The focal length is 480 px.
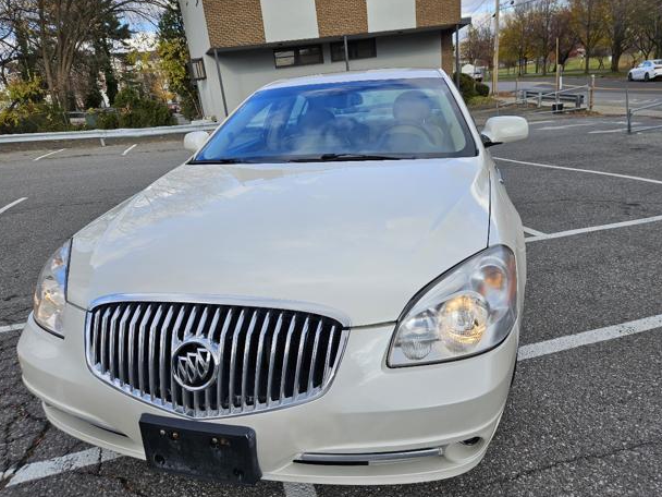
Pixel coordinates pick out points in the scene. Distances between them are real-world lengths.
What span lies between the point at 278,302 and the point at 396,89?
2.23 meters

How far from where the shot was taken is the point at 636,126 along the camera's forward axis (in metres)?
12.1

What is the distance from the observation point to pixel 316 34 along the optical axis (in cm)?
1937

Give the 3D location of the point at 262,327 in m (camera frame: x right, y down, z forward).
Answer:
(-0.21, 0.24, 1.46)

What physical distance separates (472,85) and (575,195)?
23011mm

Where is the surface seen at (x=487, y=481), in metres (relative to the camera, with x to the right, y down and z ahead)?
(0.60, 0.90, 1.86)

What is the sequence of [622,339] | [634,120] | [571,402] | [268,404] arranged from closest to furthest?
[268,404] → [571,402] → [622,339] → [634,120]

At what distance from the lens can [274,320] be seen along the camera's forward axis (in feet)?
4.82

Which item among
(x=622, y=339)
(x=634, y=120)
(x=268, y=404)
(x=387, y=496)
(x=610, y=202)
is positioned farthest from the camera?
(x=634, y=120)

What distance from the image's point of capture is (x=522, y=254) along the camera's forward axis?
86.8 inches

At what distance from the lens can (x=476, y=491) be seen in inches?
71.7

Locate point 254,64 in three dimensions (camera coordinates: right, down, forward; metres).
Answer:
(-3.29, -7.86, 20.44)

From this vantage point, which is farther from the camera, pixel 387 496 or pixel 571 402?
pixel 571 402

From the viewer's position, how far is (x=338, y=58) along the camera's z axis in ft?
68.3

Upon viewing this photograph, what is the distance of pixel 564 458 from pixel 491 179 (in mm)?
1273

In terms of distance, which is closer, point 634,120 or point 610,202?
point 610,202

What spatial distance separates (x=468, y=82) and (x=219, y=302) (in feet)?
91.5

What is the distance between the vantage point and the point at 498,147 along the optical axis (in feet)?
35.4

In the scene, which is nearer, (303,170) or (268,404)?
(268,404)

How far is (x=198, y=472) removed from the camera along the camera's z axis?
151cm

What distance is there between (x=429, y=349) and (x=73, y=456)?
1.66m

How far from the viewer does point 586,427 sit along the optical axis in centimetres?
211

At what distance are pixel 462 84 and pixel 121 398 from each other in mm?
27527
